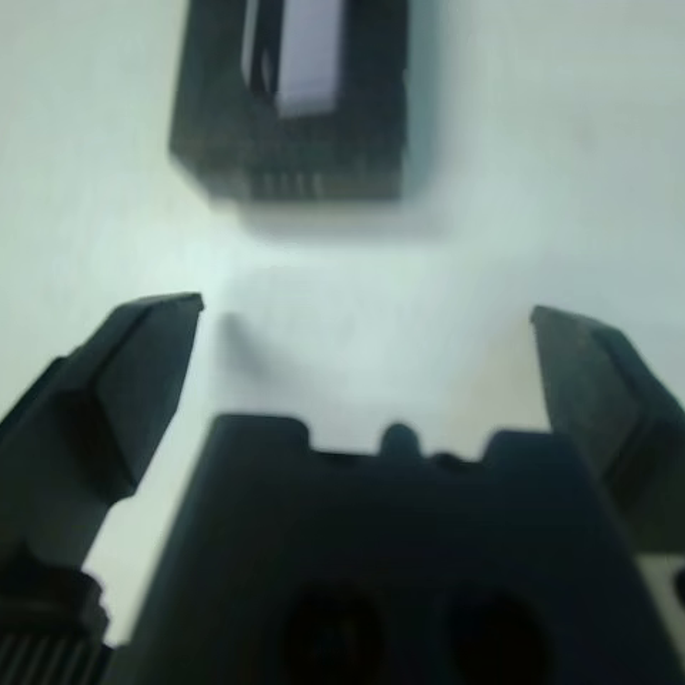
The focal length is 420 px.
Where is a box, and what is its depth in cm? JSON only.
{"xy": [291, 144], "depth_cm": 10.8}
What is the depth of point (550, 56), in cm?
12.0
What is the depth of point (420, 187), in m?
0.12
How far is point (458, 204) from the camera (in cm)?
12.1
